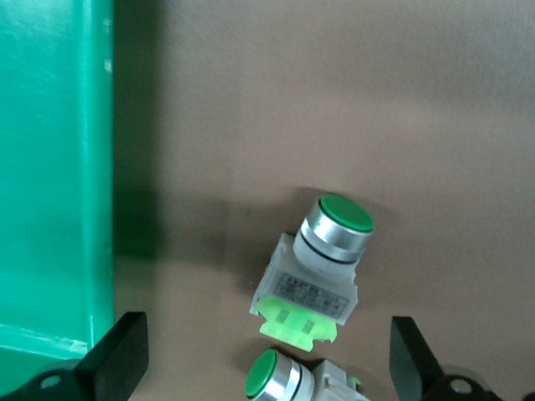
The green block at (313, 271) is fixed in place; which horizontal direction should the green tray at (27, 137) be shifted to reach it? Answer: Right
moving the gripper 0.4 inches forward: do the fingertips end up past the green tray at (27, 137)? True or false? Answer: False
